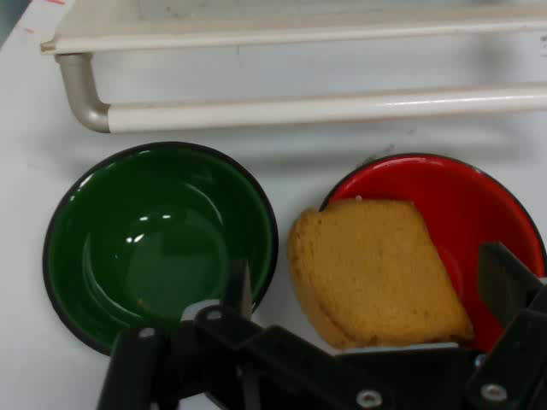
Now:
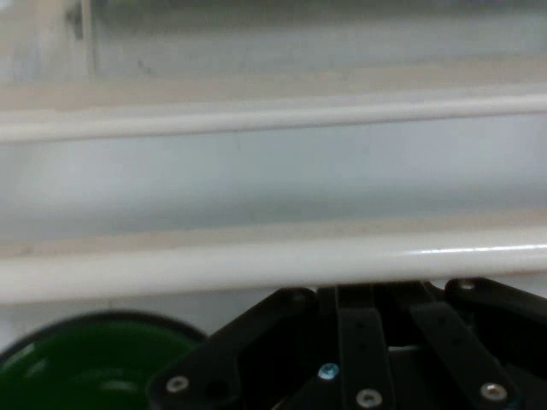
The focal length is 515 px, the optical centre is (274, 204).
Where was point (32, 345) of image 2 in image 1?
[131, 155]
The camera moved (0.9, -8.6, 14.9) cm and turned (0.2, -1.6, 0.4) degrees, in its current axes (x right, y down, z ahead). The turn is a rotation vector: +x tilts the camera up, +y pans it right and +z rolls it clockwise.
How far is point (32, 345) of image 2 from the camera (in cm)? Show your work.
Match in image 1: (131, 155)
Lens distortion: small
With the camera's turn undone = (131, 155) rotated by (-0.2, 1.6, -0.4) degrees = (146, 158)
Disparity in y = 158 - 345 = -187 px
Pixels from centre = 158 - 204 = -46 px
Depth = (focal length · move down - pixels from centre · move ahead) / disparity = (515 · (-8.6) - (-46) · 14.9) / (-187) = (-4429 - (-685.4)) / (-187) = -3743.6 / (-187) = 20.0 cm
